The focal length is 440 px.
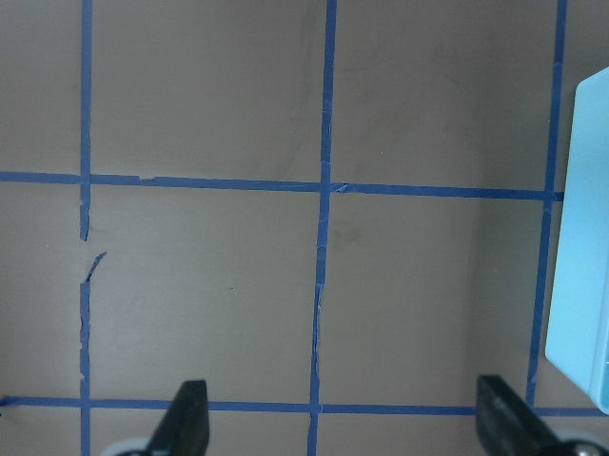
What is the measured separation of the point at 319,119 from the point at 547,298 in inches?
12.32

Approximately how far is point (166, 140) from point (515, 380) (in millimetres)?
455

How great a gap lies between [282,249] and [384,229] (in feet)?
0.362

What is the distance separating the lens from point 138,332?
0.466m

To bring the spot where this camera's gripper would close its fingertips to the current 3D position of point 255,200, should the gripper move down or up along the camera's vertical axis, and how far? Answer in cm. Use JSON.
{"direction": "up", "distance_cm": 8.5}

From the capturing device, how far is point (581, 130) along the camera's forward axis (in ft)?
1.445

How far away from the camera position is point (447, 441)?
1.601ft

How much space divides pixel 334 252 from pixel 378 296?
6.8 cm

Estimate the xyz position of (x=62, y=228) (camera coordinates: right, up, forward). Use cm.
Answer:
(-25.6, -0.4, 45.3)

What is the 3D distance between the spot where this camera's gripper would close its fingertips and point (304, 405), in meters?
0.347

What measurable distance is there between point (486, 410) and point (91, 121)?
44.5 cm

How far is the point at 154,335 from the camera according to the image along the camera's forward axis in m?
0.467

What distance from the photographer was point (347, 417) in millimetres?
482

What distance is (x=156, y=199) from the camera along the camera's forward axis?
45.4 cm

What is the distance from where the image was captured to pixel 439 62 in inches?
17.75

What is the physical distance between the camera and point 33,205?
1.477 ft

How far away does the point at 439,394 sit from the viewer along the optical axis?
482mm

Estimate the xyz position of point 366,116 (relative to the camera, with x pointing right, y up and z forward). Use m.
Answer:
(0.058, 0.112, 0.454)

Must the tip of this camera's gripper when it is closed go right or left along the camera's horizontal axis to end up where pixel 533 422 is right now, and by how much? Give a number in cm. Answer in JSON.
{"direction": "right", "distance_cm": 4.7}

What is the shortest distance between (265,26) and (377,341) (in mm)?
349

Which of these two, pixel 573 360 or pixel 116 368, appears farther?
pixel 116 368

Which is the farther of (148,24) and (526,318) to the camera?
(526,318)

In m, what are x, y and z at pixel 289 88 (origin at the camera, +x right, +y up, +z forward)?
(-0.021, 0.139, 0.449)

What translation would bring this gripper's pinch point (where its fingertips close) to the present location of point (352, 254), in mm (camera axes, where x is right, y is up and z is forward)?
(34, 29, 306)
